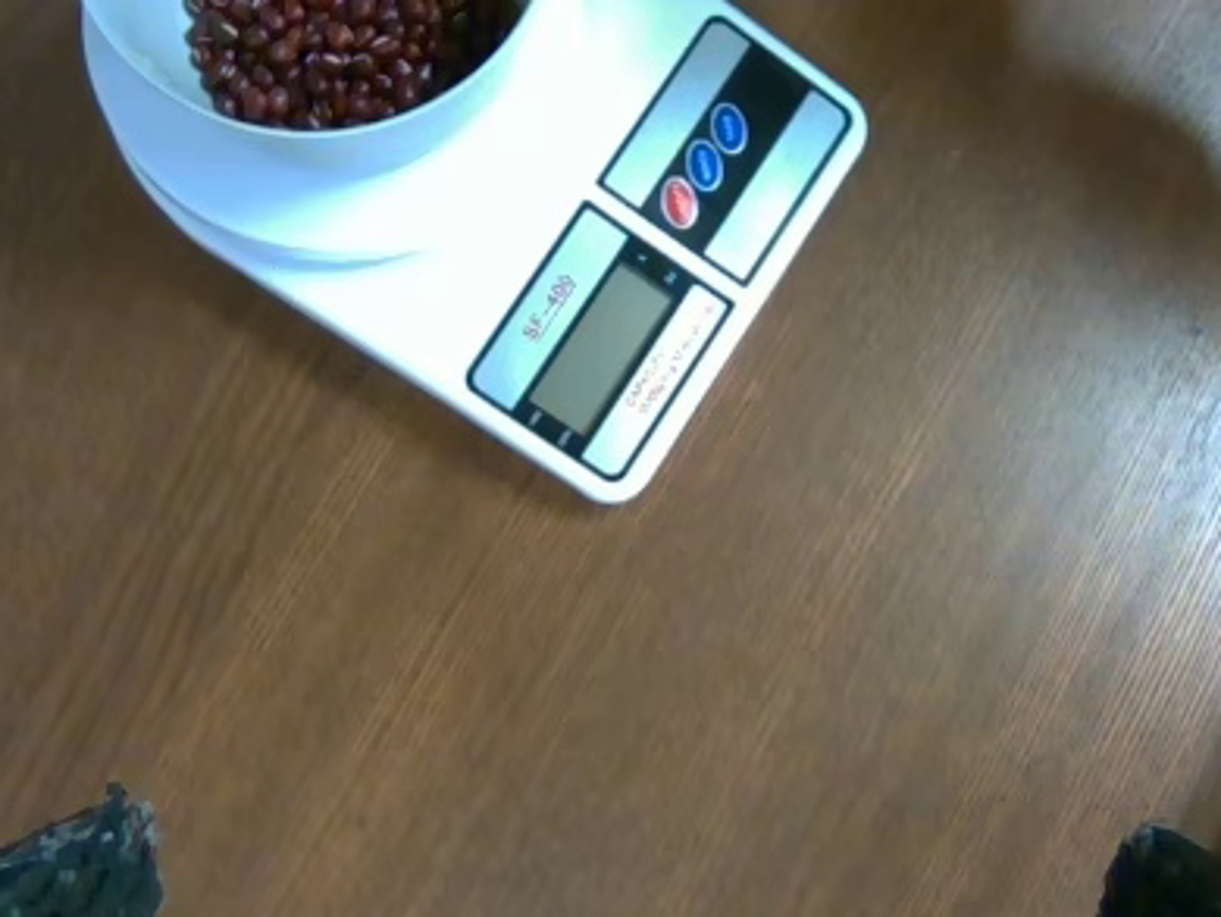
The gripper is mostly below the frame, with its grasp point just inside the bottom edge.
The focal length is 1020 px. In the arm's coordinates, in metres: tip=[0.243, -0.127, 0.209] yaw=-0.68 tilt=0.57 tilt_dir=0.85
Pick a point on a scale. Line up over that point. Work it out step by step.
Scale: pixel (552, 264)
Spot straight below the gripper: (623, 708)
Gap right in the picture: about -0.023 m
Gap up in the picture: about 0.133 m
Picture right, in the arm's axes = (cos(yaw), sin(yaw)) = (cos(-0.68), sin(-0.68)) = (0.778, -0.629)
Picture up, in the arm's axes = (-sin(yaw), cos(yaw)) = (0.629, 0.778)
Move = gap right * picture right + gap up * picture up = -0.023 * (0.778, -0.629) + 0.133 * (0.629, 0.778) = (0.066, 0.118) m
New position = tip + move = (0.243, -0.127) + (0.066, 0.118) = (0.309, -0.009) m
Distance to move = sqrt(0.066^2 + 0.118^2) = 0.135 m
Already lined up (within 0.02 m)? 0.135 >= 0.02, so no
